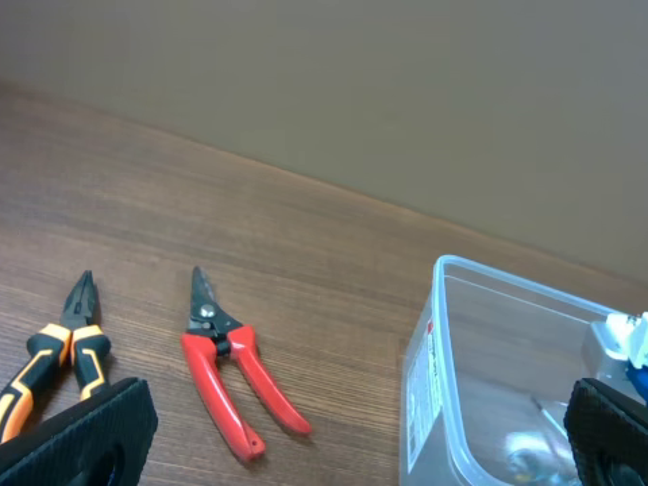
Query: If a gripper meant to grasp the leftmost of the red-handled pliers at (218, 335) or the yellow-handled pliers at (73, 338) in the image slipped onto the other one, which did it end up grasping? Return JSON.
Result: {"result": "the red-handled pliers"}
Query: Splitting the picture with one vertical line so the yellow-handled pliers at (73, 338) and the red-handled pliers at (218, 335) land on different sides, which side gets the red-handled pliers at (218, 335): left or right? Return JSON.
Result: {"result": "right"}
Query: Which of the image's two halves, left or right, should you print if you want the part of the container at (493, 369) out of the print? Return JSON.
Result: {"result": "left"}
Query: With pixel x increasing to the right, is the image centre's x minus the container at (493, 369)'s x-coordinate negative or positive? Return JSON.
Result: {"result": "negative"}
